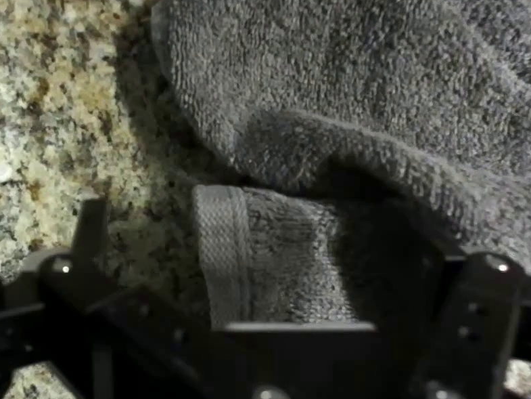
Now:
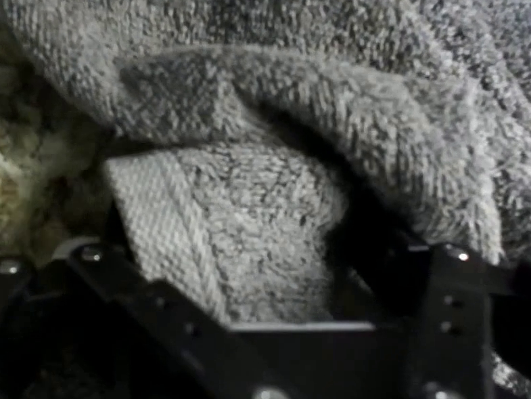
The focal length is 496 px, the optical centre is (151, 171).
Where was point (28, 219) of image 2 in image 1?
hidden
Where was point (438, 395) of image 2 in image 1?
on the gripper
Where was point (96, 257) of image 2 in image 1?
on the gripper
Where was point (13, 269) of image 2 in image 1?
on the gripper
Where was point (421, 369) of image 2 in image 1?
on the gripper
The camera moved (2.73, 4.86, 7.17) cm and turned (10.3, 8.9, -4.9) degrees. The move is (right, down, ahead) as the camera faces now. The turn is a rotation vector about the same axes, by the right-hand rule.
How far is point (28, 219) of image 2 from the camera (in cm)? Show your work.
Same point in image 1: hidden, so can't triangulate
Depth ≈ 16.7 cm
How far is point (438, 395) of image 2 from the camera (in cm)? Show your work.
Same point in image 1: it moves with the camera, so can't triangulate
Depth ≈ 7.0 cm
